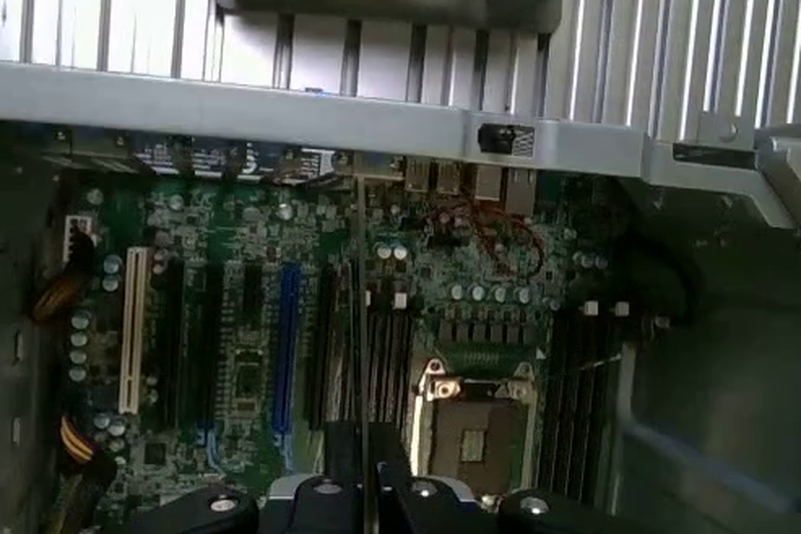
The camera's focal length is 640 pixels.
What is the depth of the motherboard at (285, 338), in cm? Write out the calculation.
Real span: about 27.8 cm
Edge pixels: (61, 348), (550, 328)
Span in the image = sqrt((550 - 61)^2 + (348 - 328)^2) = 489 px
Distance = focal length * real span / span in the image = 640 * 27.8 / 489 = 36.4 cm
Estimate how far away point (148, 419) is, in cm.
34.8
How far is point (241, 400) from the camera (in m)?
0.36
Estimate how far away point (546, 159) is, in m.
0.21
